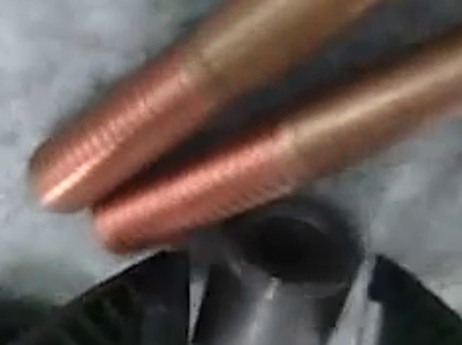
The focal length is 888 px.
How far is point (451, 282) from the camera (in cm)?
12.6
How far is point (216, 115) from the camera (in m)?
0.108
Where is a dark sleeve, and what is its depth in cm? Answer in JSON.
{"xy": [259, 337], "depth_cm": 11.0}
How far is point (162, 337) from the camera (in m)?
0.113
